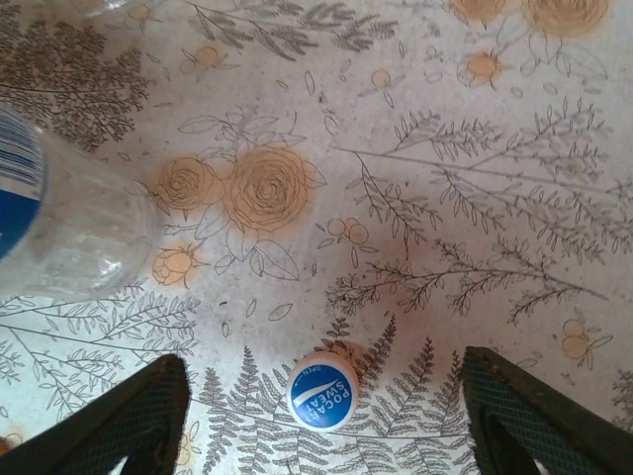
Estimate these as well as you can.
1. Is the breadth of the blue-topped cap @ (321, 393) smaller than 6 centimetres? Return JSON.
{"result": true}
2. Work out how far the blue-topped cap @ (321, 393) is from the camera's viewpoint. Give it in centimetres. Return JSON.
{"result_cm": 15.3}
